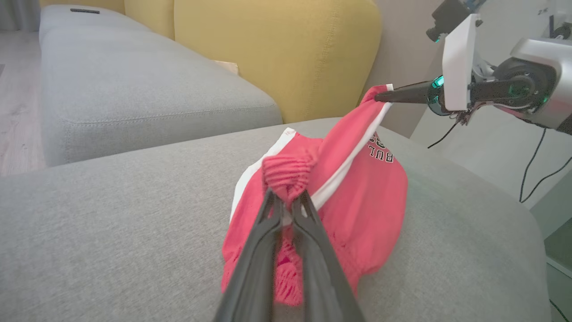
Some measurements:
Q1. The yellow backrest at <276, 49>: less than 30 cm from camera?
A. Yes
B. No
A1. B

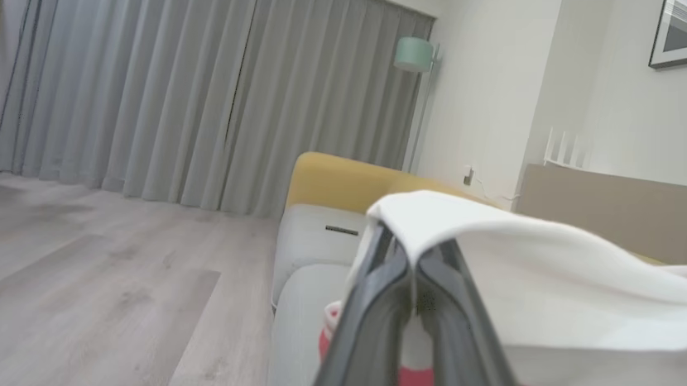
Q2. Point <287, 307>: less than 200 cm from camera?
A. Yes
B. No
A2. A

